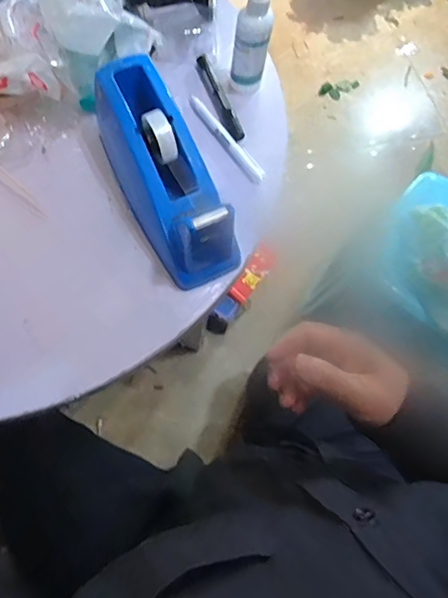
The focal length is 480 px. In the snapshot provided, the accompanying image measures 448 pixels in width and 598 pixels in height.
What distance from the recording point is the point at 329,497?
0.336 meters

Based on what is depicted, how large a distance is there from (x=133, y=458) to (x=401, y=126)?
49.92 inches

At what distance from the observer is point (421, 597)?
247 millimetres

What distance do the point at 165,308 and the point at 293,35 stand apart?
138.4cm

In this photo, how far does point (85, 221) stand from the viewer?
0.475 meters

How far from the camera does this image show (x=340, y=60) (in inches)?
58.45

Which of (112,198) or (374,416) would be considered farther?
(112,198)

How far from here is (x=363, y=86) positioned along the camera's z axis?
1466mm

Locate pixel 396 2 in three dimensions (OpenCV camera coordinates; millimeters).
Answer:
(599, -1029, 1610)

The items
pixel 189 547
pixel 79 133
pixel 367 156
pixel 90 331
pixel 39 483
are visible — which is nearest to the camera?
pixel 189 547

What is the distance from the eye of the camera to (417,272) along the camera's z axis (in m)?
0.767

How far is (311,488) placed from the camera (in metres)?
0.354

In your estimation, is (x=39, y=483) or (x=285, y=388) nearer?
(x=285, y=388)

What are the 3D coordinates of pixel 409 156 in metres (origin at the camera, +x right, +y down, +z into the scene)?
(0.516, -0.406, 1.373)

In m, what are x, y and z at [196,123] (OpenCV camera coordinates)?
(-0.031, -0.201, 0.525)

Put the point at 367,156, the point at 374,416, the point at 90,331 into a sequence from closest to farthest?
1. the point at 374,416
2. the point at 90,331
3. the point at 367,156

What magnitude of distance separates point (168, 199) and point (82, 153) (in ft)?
0.488

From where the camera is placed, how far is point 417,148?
4.540 feet

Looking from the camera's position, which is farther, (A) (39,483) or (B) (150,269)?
(A) (39,483)

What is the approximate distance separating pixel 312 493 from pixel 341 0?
5.631ft

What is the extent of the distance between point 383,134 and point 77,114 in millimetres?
1163

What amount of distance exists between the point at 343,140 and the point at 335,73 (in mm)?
269

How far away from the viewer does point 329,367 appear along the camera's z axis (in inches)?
15.62
